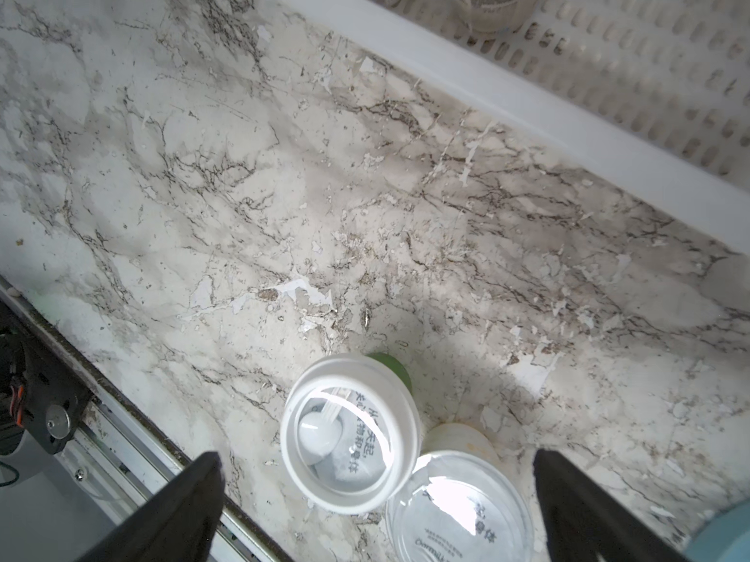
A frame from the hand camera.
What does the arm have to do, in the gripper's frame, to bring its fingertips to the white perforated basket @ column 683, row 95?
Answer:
17 cm right / 10 cm up / 14 cm forward
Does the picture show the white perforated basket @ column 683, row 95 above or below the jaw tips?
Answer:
above
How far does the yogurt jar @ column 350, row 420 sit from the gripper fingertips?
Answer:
approx. 6 cm
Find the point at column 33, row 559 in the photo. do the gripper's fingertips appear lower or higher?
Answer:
higher
